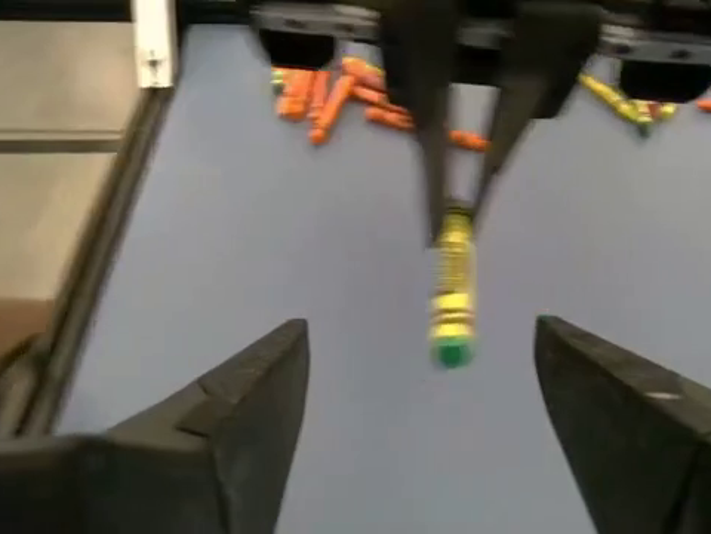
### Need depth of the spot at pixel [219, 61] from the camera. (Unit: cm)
approx. 40.4cm

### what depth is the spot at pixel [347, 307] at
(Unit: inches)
approx. 9.7in

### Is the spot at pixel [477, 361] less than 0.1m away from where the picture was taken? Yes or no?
no

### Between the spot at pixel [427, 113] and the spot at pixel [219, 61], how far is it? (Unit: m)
approx. 0.298m

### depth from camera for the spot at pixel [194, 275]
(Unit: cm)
approx. 26.0cm

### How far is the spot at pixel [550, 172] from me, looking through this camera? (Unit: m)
approx. 0.317m

